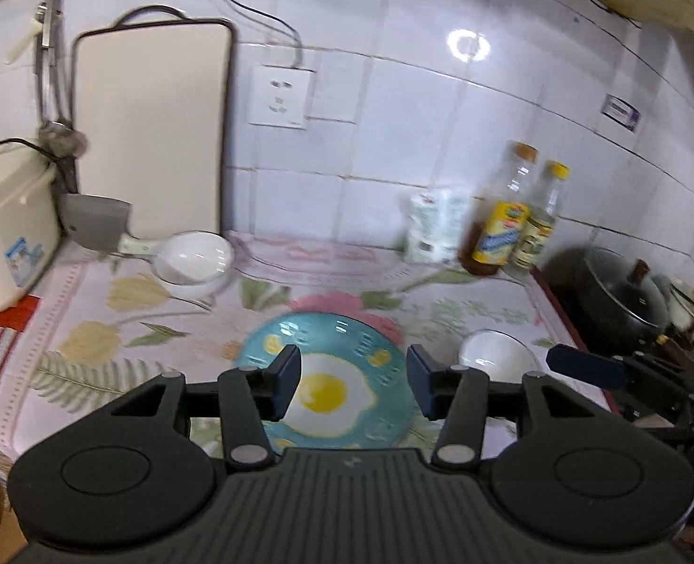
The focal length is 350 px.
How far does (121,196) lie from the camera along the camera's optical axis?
0.48 m

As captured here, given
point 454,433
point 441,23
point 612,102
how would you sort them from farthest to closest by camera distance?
point 612,102
point 441,23
point 454,433

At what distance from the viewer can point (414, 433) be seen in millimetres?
383

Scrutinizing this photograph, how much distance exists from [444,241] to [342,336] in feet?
0.93

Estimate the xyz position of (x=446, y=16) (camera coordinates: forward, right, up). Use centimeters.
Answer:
(38.7, 14.4, 38.1)

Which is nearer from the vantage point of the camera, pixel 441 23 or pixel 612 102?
pixel 441 23

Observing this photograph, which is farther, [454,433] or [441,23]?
[441,23]

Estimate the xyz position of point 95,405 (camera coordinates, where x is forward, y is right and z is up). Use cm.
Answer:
(31.7, -29.4, -14.8)

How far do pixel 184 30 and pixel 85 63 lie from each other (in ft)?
0.58

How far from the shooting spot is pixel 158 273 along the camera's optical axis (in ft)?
1.40

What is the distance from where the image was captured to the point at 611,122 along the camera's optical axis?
49.5 cm

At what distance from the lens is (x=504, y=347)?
0.43 metres

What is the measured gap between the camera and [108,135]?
16.48 inches

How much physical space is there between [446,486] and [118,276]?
0.56 meters

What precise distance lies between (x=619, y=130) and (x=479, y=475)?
0.77 m

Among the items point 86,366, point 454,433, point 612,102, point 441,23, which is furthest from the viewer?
point 612,102

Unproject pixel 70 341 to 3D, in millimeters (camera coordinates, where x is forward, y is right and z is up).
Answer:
(365, -375, -84)

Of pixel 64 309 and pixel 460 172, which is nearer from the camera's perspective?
pixel 64 309

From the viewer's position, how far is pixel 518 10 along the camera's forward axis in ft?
1.22

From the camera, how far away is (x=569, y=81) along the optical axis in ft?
1.47

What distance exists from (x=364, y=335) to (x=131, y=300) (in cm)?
33.6

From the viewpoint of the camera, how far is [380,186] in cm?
57.8

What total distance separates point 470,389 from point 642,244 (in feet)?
3.33
